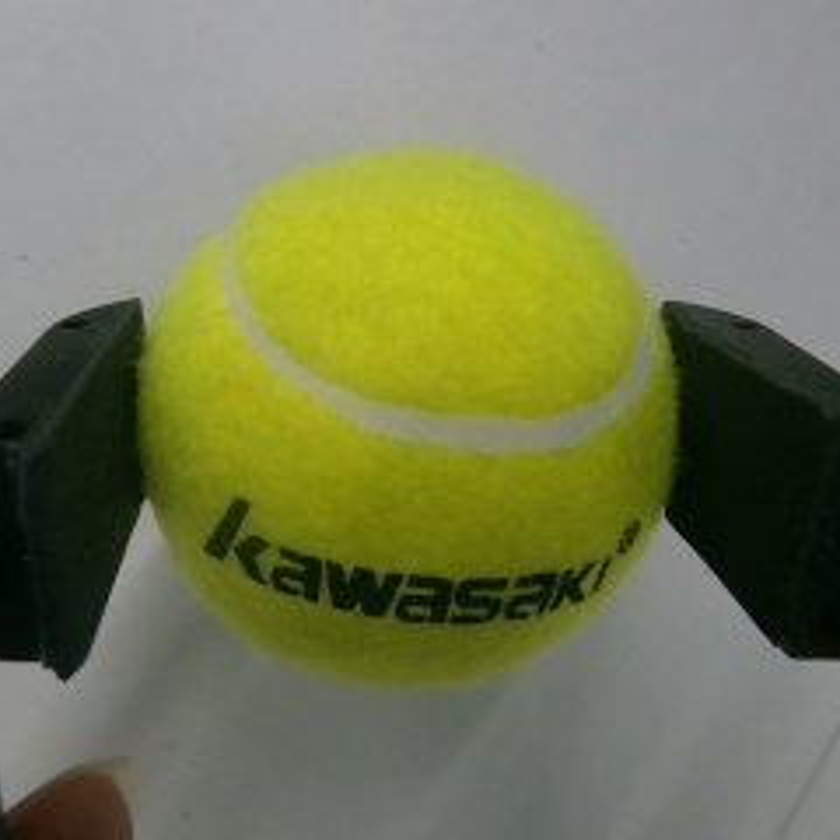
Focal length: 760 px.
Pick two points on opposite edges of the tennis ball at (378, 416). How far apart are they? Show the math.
True span: about 6.7 cm
Edge pixels: (141, 416), (673, 416)
Span in pixels = 673 - 141 = 532 px
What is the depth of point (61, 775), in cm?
13.3
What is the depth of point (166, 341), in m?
0.10
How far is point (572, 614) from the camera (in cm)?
9.1
